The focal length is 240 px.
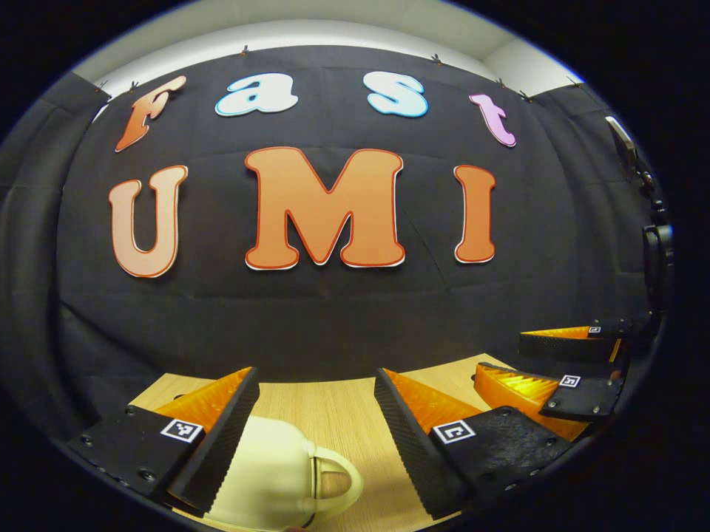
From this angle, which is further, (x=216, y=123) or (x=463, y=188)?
(x=463, y=188)

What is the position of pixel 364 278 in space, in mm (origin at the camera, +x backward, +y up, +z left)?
(-600, -35, -24)

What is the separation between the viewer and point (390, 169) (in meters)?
0.55

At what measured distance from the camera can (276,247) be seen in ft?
1.76

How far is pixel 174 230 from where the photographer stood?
1.545 feet

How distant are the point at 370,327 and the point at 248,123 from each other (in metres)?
0.71

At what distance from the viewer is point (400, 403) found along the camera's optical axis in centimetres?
9.0

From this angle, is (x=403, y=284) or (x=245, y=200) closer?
(x=245, y=200)

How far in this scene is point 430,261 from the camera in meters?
0.63

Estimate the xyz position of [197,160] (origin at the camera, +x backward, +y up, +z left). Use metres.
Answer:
(-0.455, 0.317, 0.391)

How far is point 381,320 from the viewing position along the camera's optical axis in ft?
2.08

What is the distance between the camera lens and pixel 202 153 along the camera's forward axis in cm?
45.4

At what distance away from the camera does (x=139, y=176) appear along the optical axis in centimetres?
41.6

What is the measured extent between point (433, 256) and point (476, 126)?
0.54 m

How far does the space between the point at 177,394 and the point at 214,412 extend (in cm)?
75.7

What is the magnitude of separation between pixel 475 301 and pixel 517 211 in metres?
0.38

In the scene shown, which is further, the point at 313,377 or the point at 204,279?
the point at 313,377

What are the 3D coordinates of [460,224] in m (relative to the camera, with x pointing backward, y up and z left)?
(-0.628, 0.135, -0.307)

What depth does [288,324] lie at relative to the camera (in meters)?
0.59

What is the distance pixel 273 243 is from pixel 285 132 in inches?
12.92

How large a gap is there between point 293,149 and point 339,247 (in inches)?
11.80
